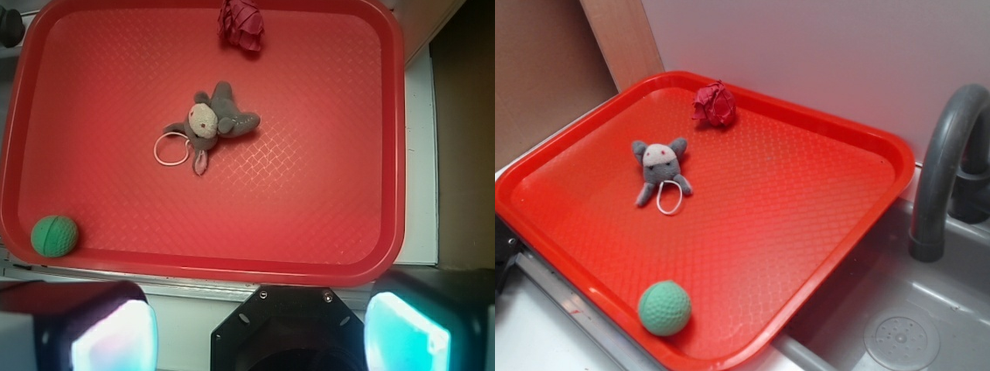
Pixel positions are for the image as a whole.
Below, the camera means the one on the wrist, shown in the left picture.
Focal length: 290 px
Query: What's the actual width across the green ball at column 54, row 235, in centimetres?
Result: The green ball at column 54, row 235: about 4.2 centimetres.
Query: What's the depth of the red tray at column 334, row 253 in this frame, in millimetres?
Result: Somewhere near 291 millimetres.
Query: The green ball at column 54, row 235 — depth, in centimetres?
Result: That's 26.6 centimetres.
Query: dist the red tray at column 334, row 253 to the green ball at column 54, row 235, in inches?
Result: Approximately 10.8 inches.
